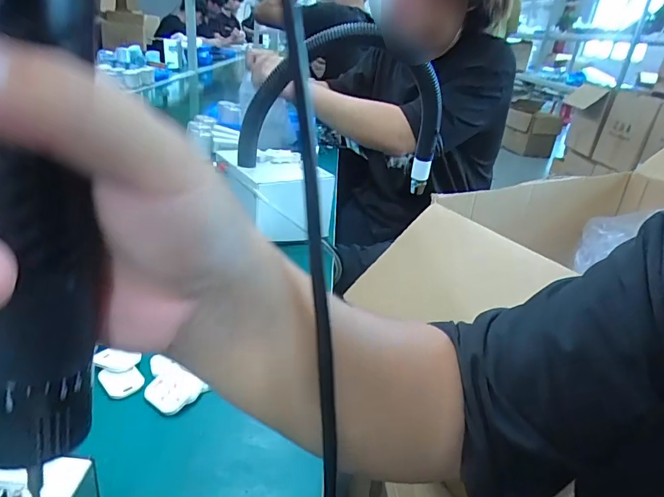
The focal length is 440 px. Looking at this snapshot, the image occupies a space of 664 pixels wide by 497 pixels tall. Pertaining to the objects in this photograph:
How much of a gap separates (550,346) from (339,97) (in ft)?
2.16

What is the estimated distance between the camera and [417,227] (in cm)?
56.0

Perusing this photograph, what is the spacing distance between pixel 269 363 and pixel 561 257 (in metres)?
0.77

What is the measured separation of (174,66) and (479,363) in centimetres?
241.5

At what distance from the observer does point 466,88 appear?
83.8 cm

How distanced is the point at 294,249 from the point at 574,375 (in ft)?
1.47

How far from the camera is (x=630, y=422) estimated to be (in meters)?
0.22

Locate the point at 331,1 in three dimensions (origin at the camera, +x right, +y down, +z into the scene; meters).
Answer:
(-0.001, -0.863, 1.550)

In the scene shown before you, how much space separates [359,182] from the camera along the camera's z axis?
4.136ft

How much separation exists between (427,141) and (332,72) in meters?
0.49

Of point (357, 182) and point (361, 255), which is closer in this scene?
point (361, 255)

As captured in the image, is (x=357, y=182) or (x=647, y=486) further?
(x=357, y=182)

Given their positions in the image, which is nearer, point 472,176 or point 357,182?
point 472,176

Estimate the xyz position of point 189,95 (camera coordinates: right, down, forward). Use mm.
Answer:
(-769, -828, 2402)

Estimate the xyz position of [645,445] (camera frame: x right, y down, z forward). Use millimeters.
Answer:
(147, 93, 208)

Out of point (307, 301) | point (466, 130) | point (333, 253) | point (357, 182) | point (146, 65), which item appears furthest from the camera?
point (146, 65)

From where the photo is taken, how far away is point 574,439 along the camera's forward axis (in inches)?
9.14

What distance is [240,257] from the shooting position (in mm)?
162

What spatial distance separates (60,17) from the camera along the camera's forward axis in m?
1.32

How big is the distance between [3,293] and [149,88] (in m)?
1.95

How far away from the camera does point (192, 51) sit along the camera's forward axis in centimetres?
244.2

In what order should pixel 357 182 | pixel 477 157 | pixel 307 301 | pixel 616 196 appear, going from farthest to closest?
1. pixel 357 182
2. pixel 477 157
3. pixel 616 196
4. pixel 307 301

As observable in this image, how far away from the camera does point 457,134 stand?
868 mm
